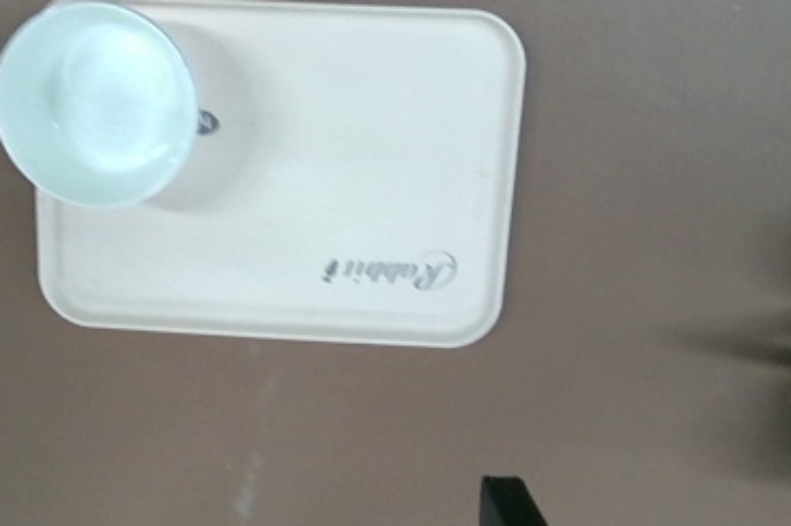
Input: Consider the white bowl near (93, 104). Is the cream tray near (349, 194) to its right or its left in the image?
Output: right
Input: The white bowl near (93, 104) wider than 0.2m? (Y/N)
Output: N
